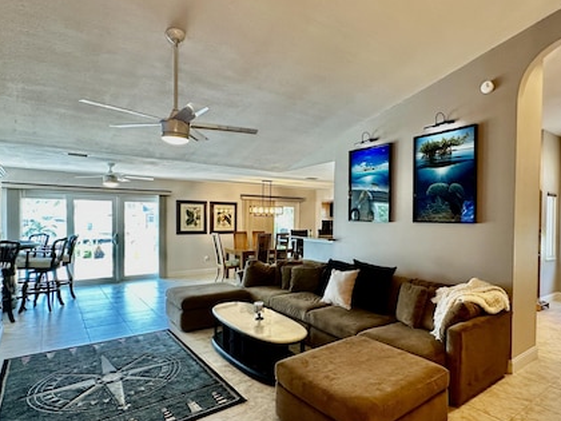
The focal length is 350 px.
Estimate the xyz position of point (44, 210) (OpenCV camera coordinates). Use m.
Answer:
(-4.65, 0.03, 7.94)

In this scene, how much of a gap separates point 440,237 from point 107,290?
6589 millimetres

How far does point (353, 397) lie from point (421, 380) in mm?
515

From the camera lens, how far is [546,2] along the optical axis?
259cm

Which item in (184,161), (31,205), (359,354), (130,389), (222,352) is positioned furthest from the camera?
(31,205)

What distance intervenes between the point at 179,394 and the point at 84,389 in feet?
2.77

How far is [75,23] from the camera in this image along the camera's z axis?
9.49ft

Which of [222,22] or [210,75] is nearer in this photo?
[222,22]

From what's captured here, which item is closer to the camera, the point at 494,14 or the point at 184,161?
the point at 494,14

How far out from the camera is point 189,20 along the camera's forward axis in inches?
113

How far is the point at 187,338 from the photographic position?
14.3 ft

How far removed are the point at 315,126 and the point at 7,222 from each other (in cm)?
642

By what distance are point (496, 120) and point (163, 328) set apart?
4.69 m

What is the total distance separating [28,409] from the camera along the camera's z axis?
2.93 meters

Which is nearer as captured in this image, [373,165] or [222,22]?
[222,22]

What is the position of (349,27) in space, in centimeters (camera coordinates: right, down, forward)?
(61, -154, 294)

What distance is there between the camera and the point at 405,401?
196 centimetres

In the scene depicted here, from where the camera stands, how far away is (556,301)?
5.54 metres

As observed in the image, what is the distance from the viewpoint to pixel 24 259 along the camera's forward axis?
621 centimetres

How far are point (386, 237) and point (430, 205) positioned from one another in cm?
82

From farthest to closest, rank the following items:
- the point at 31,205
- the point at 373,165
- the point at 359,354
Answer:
the point at 31,205, the point at 373,165, the point at 359,354

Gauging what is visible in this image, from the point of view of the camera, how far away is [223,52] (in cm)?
329

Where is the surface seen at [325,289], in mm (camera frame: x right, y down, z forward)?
(604, 1016, 4394)
